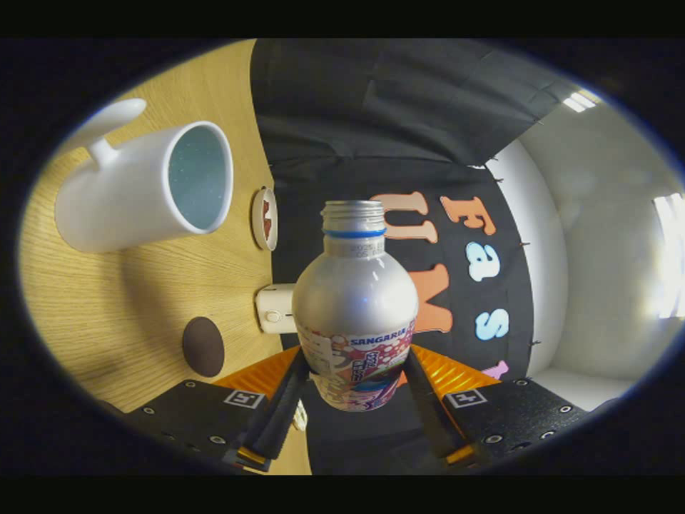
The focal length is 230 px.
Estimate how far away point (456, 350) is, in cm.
84.4
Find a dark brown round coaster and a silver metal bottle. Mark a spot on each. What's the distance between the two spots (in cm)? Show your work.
Dark brown round coaster: pixel (203, 341), depth ≈ 22.3 cm
Silver metal bottle: pixel (354, 291), depth ≈ 9.8 cm
Difference across the image ≈ 19.9 cm
Depth difference = 22.3 - 9.8 = 12.5 cm
Total distance = √(difference across the image² + depth difference²) = √(19.9² + 12.5²) = 23.5 cm
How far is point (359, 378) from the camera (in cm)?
11.3
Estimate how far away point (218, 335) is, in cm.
27.4
